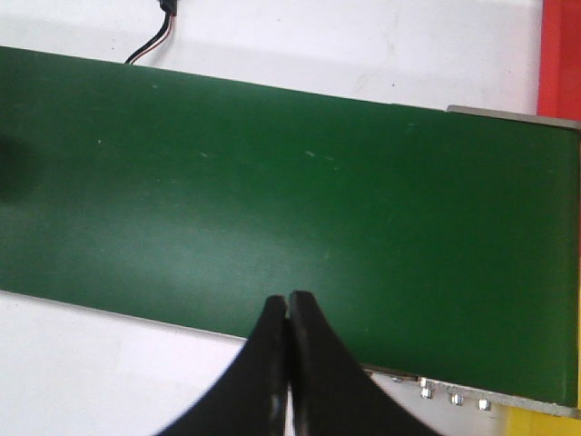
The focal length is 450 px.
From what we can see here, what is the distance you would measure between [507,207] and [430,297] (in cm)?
6.6

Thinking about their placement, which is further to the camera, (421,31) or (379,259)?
(421,31)

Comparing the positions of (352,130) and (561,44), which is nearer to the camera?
(352,130)

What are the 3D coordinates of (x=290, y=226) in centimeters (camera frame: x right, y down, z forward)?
(0.1, 1.1, 24.8)

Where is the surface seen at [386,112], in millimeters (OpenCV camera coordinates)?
(58, -57, 265)

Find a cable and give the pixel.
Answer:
(158, 36)

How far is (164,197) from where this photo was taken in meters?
0.26

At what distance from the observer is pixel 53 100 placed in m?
0.28

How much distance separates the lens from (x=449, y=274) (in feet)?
0.78

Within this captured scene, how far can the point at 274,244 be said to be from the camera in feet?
0.81

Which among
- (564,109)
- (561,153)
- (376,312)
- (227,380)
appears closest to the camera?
(227,380)

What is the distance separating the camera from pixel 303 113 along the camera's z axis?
26.8 centimetres

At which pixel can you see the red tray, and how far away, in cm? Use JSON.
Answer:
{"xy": [563, 54], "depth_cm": 34.9}

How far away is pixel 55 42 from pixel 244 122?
0.22m

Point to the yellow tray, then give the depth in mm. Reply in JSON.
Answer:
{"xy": [543, 423], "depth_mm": 273}

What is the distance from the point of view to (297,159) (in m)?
0.26

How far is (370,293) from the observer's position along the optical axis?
235mm

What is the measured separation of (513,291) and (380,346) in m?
0.07

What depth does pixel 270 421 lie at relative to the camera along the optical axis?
64 mm

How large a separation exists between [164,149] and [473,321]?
194mm
